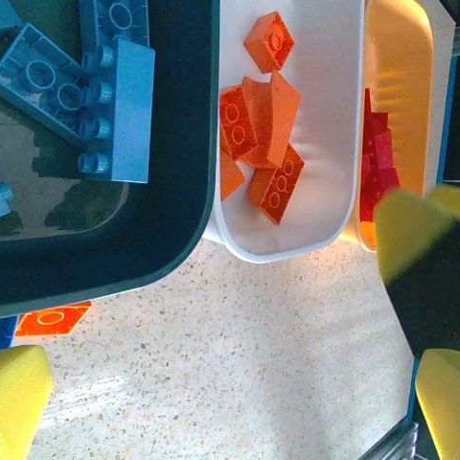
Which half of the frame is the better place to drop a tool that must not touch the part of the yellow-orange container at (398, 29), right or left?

Left

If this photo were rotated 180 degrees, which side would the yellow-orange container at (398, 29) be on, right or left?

Left

